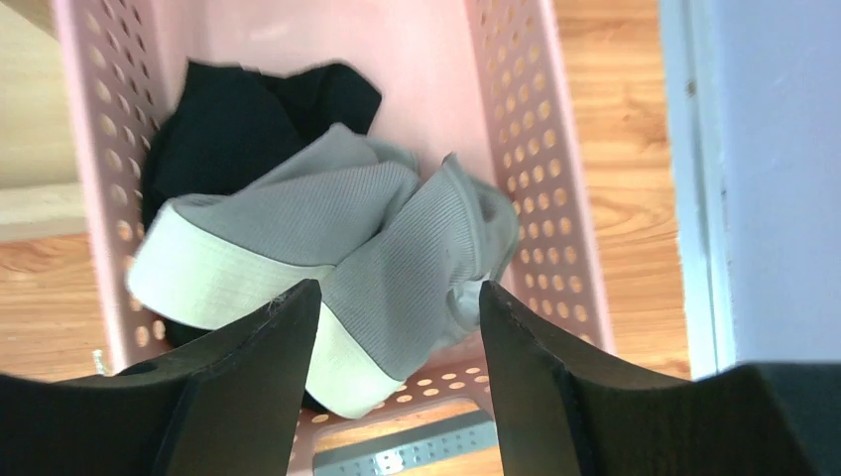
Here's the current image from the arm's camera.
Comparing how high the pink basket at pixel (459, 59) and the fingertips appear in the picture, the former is higher.
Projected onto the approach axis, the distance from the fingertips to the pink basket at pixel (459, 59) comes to 18.8 centimeters.
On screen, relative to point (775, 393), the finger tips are higher.
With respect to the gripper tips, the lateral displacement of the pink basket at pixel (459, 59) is 3.4 centimeters right.
